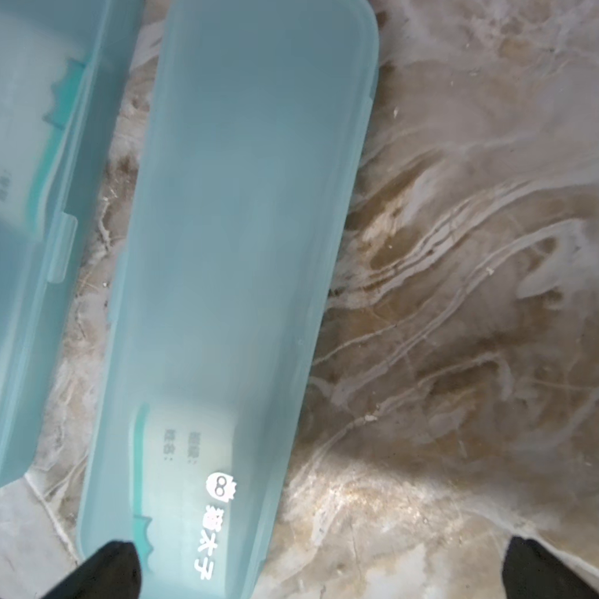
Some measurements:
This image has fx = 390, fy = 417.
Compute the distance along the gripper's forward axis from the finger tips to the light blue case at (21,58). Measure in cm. 10.4 cm
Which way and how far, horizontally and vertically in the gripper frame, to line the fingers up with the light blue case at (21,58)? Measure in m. left: 0.110 m / up: 0.109 m
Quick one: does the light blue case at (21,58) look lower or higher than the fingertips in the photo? higher
